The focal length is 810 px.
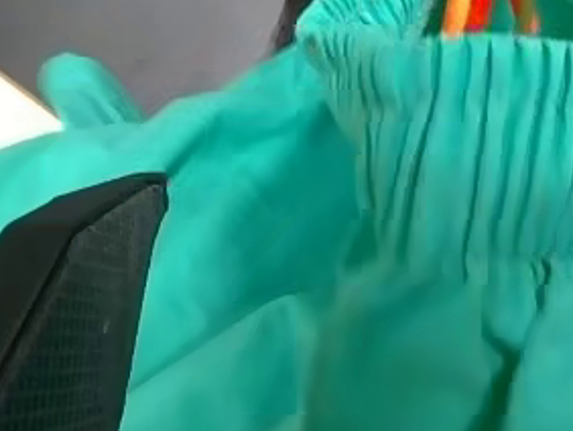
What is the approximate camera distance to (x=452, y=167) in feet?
0.318

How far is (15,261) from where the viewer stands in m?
0.079

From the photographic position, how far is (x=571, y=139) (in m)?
0.094

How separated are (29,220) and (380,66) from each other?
0.042m

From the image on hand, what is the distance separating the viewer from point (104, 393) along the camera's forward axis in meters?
0.090

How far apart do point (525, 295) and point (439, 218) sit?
15 millimetres

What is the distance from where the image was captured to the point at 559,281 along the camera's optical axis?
103 mm

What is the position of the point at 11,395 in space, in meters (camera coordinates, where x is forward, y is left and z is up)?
(0.068, 0.022, -0.014)

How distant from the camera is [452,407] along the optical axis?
0.105m

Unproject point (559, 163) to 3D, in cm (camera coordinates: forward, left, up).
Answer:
(9.6, -3.4, 0.6)

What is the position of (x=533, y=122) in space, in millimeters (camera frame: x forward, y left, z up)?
(93, -29, 11)

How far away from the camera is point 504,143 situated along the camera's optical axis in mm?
95

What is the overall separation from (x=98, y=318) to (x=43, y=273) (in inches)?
0.47

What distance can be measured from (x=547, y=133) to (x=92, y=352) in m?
0.057

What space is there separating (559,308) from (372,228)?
0.086ft

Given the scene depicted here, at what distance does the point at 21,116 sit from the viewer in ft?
0.954

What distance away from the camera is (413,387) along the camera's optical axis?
10.7 cm
